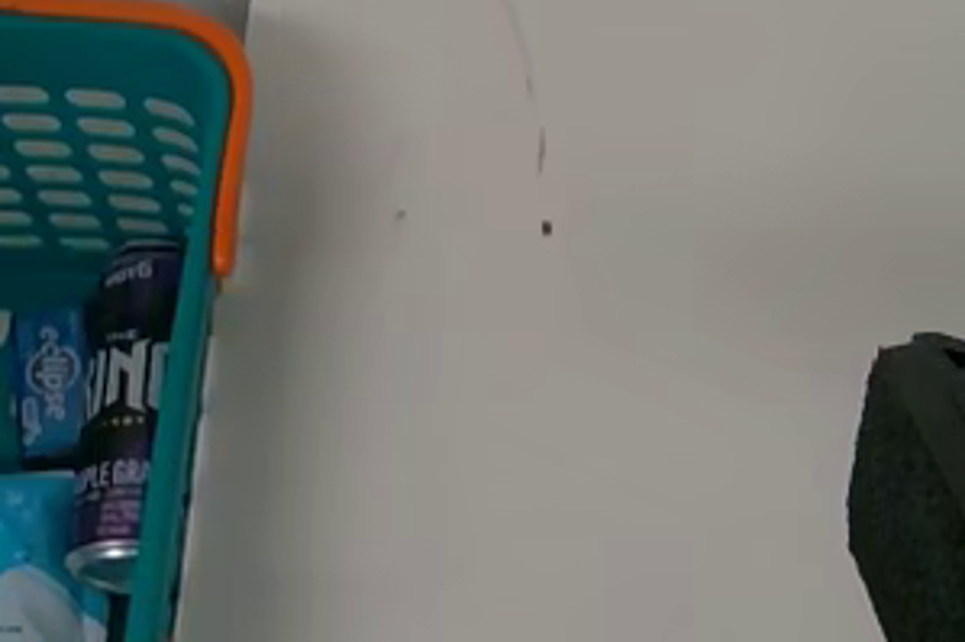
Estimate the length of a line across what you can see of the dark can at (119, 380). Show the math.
Actual span ≈ 15.8 cm
Edge pixels: (90, 581), (140, 243)
Span in the image = √((140 - 90)² + (581 - 243)²) = 342 px
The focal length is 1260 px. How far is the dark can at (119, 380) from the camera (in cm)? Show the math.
Distance = focal length × actual span / span in the image = 1260 × 15.8 / 342 = 58.2 cm
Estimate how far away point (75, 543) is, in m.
0.527
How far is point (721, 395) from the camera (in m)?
0.471
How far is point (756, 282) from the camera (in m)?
0.494
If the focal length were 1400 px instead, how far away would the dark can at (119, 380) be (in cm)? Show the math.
Distance = focal length × actual span / span in the image = 1400 × 15.8 / 342 = 64.7 cm
